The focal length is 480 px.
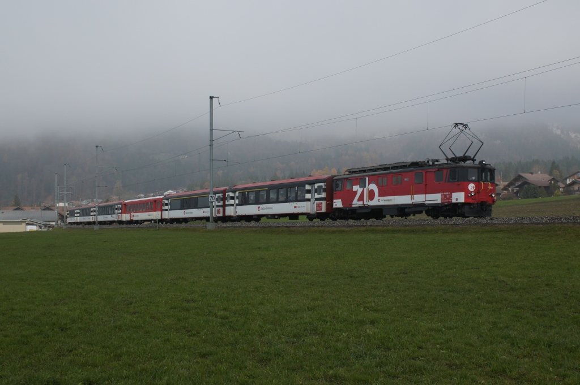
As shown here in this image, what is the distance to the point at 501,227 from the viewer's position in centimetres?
2475

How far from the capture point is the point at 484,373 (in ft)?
24.5

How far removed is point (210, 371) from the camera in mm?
7914

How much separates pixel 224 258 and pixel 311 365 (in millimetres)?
14058

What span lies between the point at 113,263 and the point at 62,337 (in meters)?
11.4

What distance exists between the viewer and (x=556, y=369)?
743 centimetres

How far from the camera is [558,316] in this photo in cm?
1016

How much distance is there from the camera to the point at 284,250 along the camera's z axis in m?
23.4

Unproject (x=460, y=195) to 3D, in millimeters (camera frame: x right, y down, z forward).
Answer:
(11192, 186, 31219)

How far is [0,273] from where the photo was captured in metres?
18.3

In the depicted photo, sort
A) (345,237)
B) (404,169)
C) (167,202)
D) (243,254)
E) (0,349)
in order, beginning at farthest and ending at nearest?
1. (167,202)
2. (404,169)
3. (345,237)
4. (243,254)
5. (0,349)

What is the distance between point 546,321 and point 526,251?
9345 mm

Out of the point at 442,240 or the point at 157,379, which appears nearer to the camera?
the point at 157,379

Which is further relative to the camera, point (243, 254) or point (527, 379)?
point (243, 254)

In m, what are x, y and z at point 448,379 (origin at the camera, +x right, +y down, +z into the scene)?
(2.43, 2.85, 7.27)

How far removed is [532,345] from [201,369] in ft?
19.1

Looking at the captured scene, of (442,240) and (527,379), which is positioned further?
(442,240)

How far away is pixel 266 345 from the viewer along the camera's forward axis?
908 centimetres

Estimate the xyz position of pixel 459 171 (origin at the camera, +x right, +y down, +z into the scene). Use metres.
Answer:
(11.08, -1.41, 31.22)

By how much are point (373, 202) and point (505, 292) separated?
2475 cm

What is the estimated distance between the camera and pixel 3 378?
24.5ft

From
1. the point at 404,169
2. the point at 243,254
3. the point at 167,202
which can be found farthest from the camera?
the point at 167,202

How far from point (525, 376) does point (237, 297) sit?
301 inches
